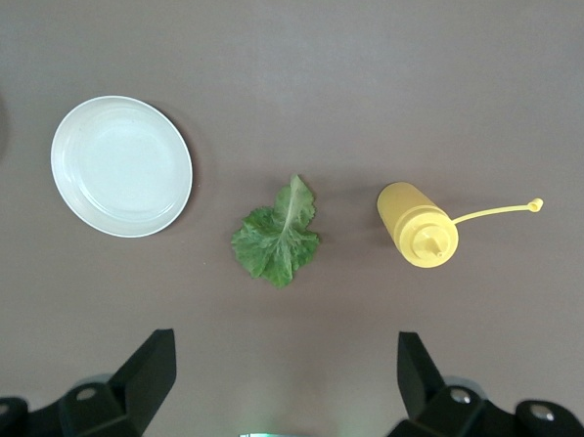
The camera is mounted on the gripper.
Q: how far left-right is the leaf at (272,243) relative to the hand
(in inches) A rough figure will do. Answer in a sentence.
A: The lateral move that lines the hand up with the leaf at (272,243) is 2 in left.
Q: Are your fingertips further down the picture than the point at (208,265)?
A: Yes.
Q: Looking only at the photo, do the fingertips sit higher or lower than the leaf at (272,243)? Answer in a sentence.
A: In the photo, the fingertips appear lower than the leaf at (272,243).
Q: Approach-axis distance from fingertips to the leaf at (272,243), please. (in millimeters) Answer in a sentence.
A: For the fingertips to be even with the leaf at (272,243), the arm must advance 386 mm.
